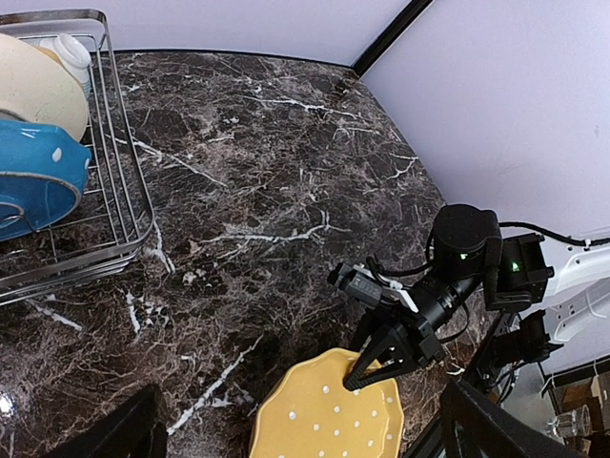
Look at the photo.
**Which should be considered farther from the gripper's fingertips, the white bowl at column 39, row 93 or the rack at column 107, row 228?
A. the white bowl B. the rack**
B.

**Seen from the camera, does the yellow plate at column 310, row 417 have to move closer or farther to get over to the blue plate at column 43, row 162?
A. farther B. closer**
B.

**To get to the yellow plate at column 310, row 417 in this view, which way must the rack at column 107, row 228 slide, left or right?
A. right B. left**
A.

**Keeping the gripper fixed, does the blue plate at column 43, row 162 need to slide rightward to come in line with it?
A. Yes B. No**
A.

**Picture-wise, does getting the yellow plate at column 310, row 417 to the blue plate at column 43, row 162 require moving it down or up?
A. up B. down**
A.

